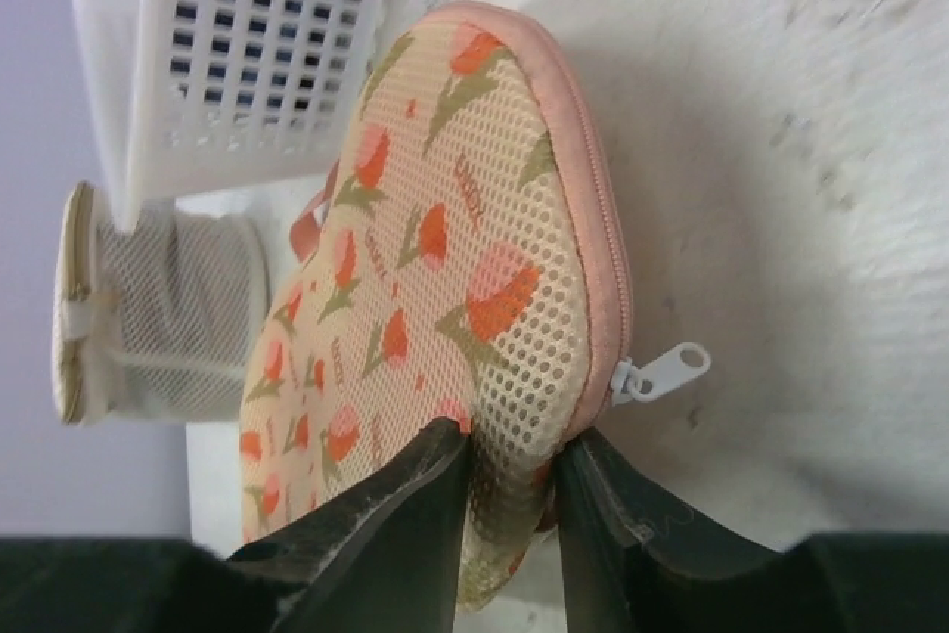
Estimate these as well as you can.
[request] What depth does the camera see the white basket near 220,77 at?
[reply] roughly 0.258 meters
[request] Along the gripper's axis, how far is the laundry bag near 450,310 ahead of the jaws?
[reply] roughly 0.029 meters
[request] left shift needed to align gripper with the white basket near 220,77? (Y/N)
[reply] Y
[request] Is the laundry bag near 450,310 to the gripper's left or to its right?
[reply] left
